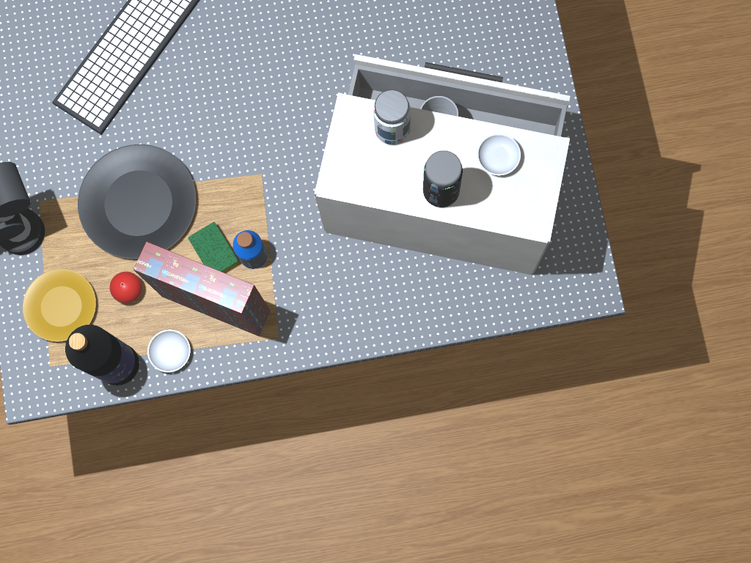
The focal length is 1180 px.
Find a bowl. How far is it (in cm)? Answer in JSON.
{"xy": [499, 154], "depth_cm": 221.7}
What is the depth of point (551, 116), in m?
2.323
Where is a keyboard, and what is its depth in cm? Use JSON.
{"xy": [121, 60], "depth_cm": 256.7}
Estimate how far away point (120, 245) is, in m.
2.483
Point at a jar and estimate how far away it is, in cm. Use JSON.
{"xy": [392, 116], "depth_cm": 210.8}
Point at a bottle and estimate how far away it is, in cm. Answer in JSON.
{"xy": [101, 355], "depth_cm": 219.5}
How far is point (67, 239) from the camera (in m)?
2.502
